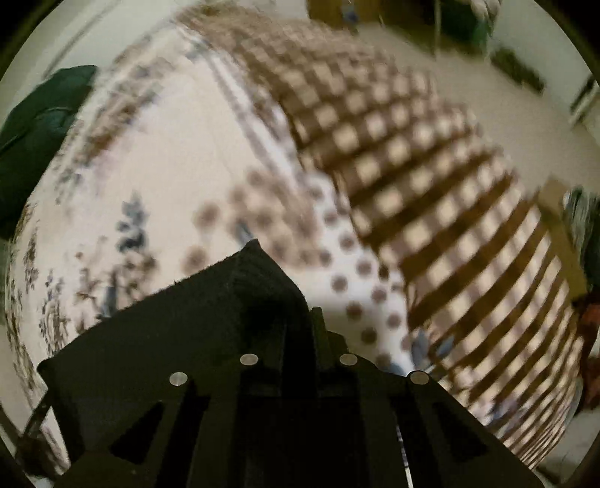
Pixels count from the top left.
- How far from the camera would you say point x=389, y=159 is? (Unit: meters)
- Roughly 0.142 meters from the viewpoint.
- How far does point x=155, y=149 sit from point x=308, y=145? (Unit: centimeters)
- roughly 17.2 centimeters
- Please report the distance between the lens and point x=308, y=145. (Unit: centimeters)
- Looks like 15.3 centimeters.
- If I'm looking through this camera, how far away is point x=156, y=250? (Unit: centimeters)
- I'd estimate 16.4 centimeters.
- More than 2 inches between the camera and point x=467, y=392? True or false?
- True.
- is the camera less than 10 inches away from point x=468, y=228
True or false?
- True.
